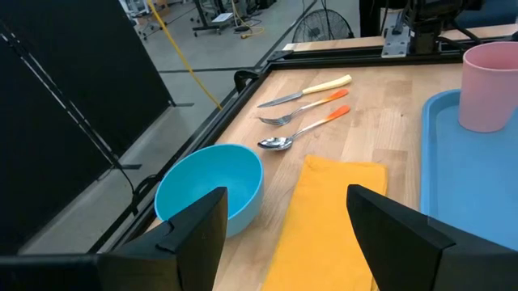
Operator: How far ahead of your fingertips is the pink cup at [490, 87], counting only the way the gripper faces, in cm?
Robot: 24.7
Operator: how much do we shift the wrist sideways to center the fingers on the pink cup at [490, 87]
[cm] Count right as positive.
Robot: 28.5
